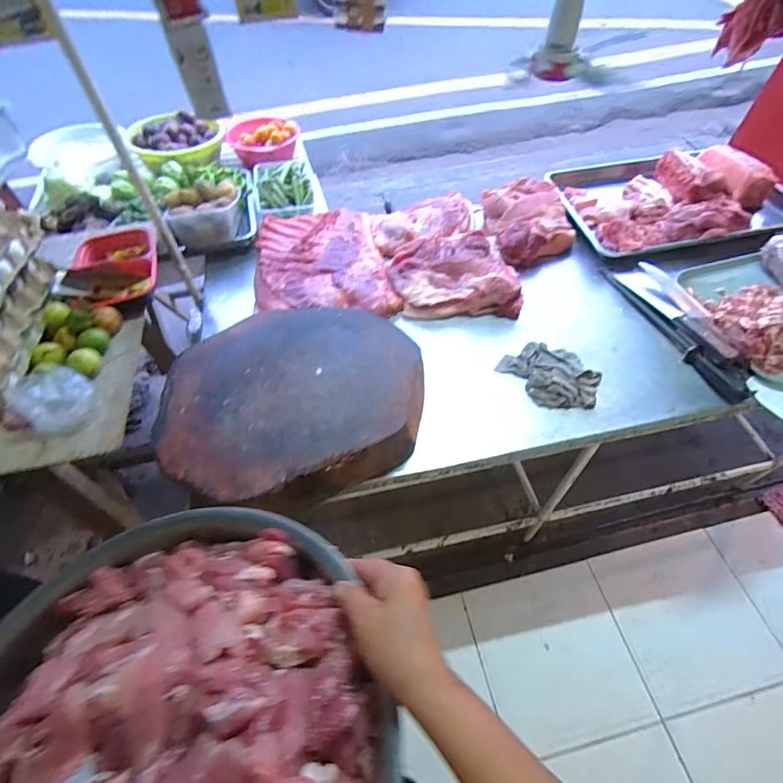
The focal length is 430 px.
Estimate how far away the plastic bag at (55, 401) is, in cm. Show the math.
Edges: (4, 399), (96, 399)
True size ~ 13.7 cm
Apparent size = 96 - 4 = 92 px
Distance from the camera = focal length * true size / apparent size = 430 * 13.7 / 92 = 64.0 cm
